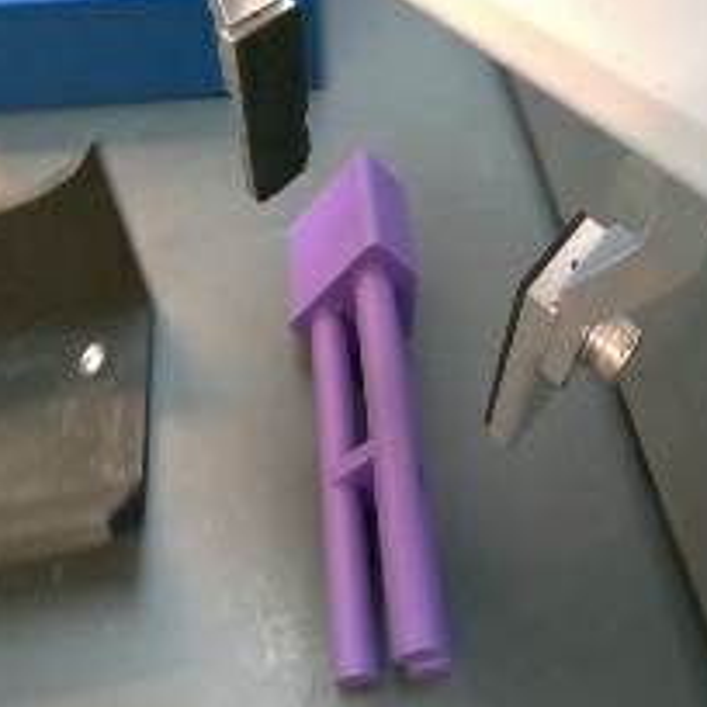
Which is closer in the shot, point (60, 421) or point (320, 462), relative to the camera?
point (320, 462)

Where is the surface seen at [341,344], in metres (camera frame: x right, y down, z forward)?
(-0.005, -0.002, 0.222)

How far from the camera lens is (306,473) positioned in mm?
224

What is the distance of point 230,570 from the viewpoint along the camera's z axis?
0.207 meters

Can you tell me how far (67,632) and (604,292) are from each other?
200 mm

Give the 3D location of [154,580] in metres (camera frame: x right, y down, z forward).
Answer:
(-0.077, 0.066, 0.205)

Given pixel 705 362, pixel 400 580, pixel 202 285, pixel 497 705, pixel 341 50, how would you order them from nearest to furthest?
pixel 400 580 < pixel 497 705 < pixel 705 362 < pixel 202 285 < pixel 341 50

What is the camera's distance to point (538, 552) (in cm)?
20.8

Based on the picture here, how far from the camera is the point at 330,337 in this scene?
0.729 ft

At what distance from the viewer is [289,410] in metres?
0.238

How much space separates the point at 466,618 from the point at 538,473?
57mm

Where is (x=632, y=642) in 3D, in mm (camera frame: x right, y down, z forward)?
(102, 80, 193)

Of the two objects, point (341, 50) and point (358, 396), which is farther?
point (341, 50)

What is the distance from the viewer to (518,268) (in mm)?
274

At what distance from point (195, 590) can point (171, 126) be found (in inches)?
8.46

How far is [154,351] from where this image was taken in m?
0.253

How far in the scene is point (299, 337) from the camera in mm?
255

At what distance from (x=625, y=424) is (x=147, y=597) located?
0.671 feet

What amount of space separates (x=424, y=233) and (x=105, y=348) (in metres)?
0.161

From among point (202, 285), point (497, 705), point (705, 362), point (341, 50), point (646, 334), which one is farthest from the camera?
point (341, 50)

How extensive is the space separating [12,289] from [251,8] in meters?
0.170

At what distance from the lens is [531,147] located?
0.314 m

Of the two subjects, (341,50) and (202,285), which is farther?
(341,50)
